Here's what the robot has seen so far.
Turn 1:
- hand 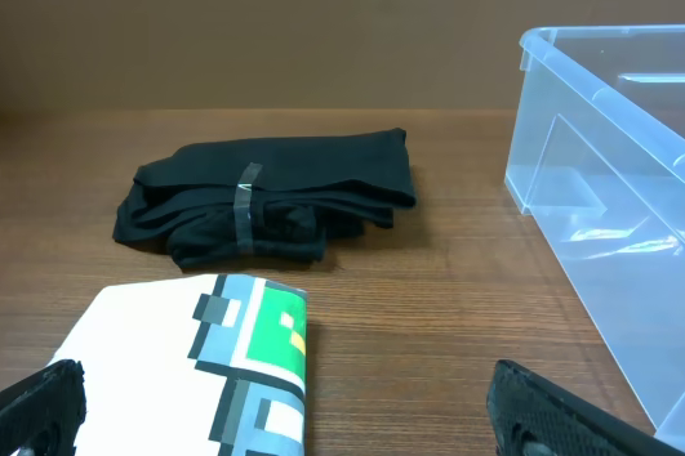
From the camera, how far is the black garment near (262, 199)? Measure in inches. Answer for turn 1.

12.9 inches

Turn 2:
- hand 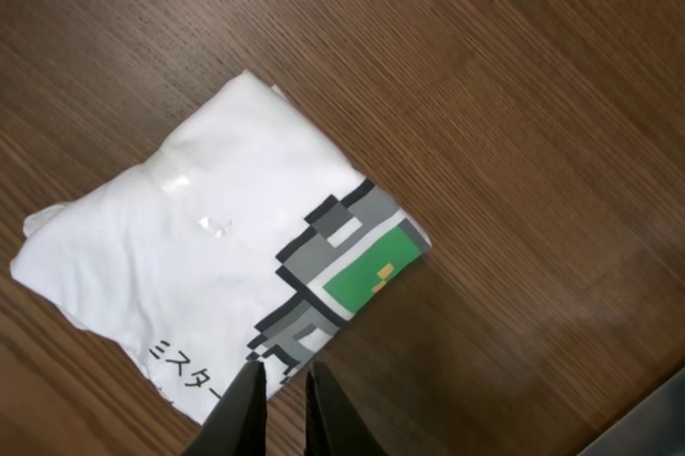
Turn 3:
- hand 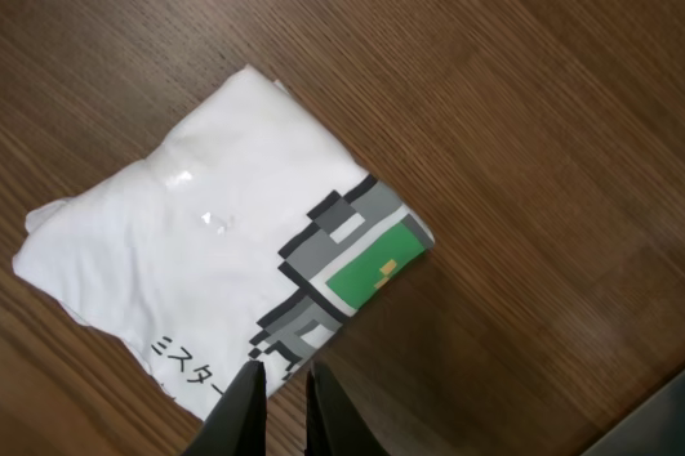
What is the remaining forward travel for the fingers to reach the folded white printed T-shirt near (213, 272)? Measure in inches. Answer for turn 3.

4.7 inches

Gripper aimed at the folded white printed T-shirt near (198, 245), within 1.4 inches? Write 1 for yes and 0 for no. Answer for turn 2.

0

